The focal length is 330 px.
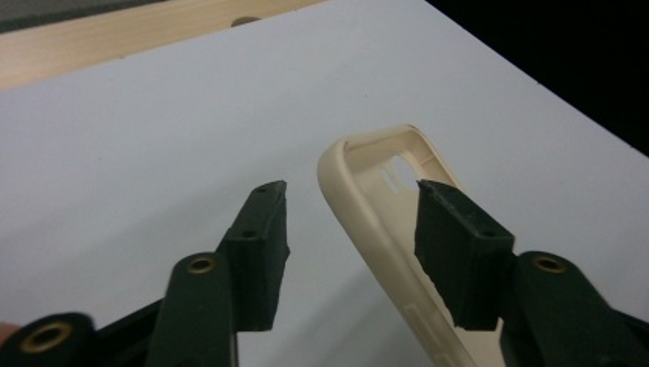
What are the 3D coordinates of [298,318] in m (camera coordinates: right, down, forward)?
(-0.016, 0.084, 0.207)

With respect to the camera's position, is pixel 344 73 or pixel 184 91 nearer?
pixel 184 91

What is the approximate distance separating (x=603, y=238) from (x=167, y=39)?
46.6cm

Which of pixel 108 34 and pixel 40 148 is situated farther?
pixel 108 34

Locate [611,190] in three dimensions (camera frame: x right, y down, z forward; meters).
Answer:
(0.292, 0.007, 0.337)

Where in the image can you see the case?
[361,199]

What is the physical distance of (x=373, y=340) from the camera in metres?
0.21

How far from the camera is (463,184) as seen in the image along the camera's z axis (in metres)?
0.30

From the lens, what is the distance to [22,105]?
24.5cm

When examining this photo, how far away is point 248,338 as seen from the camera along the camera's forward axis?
195mm

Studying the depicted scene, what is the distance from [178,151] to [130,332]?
211 mm

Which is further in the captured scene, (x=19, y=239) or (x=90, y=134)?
(x=90, y=134)

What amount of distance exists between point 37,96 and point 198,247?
178 mm

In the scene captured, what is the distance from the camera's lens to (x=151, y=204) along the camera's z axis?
0.739ft

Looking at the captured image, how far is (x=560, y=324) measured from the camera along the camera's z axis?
0.173 feet

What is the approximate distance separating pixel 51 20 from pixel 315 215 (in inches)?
59.16

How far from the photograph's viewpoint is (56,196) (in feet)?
0.70

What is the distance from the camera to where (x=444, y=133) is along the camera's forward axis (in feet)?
1.09
